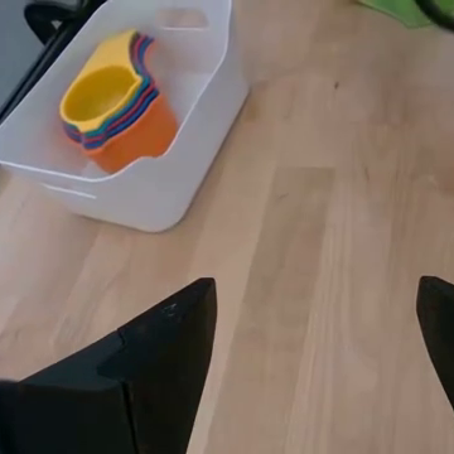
**Question:** Which way must you shift to be aligned with the white basket @ column 140, row 197: left or right?
**Answer:** left

**Question:** Along the approach direction, how far must the gripper still advance to reach the white basket @ column 140, row 197?
**Answer:** 177 millimeters

